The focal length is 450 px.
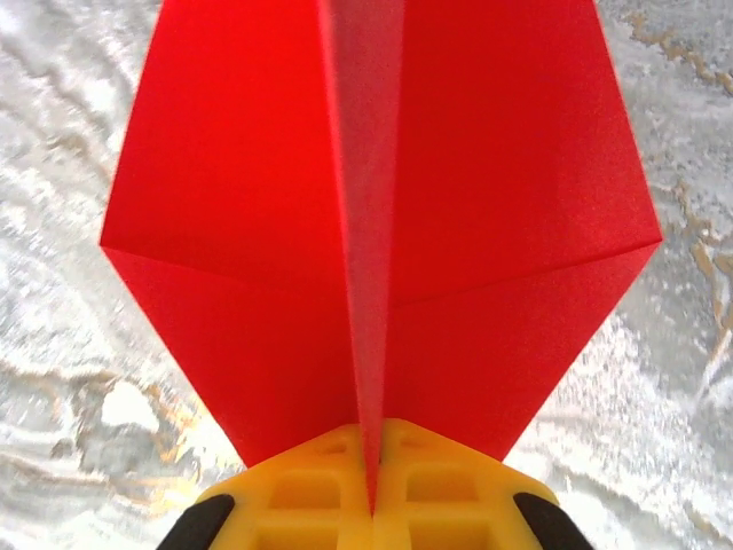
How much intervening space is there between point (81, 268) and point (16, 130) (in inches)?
1.92

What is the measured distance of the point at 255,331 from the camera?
0.306 feet

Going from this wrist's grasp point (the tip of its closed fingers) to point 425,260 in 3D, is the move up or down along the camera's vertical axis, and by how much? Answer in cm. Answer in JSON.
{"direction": "up", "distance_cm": 3.8}

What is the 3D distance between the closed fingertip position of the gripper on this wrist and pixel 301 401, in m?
0.018

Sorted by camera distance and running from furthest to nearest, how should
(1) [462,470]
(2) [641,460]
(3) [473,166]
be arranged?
1. (2) [641,460]
2. (3) [473,166]
3. (1) [462,470]

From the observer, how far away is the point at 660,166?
12.3 centimetres

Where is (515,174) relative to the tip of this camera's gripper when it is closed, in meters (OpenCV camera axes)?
(0.030, -0.057, 0.000)

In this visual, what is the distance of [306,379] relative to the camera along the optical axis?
0.094 metres

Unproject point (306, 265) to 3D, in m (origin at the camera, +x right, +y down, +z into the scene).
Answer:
(-0.013, -0.002, 0.092)

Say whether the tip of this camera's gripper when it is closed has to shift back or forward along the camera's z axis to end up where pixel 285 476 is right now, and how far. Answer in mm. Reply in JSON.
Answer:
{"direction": "back", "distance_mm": 23}

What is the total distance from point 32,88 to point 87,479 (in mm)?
139

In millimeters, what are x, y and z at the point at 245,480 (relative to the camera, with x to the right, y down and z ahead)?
(-19, 31, 67)

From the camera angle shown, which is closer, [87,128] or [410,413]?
[410,413]

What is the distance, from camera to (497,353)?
96mm

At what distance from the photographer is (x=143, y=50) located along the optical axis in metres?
0.135

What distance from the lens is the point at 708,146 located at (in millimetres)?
121

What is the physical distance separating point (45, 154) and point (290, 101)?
0.334ft

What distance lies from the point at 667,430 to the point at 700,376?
0.064 ft

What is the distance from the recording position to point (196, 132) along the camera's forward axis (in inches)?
3.72

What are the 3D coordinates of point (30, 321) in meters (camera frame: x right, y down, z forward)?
(-0.120, 0.016, 0.157)

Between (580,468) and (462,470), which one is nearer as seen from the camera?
(462,470)

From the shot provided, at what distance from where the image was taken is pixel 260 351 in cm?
9.4

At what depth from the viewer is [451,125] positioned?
91mm

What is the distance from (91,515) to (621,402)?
19.4 cm

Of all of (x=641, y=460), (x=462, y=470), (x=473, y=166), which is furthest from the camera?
(x=641, y=460)

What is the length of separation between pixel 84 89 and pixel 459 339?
13.8 cm

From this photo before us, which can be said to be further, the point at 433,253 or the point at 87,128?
the point at 87,128
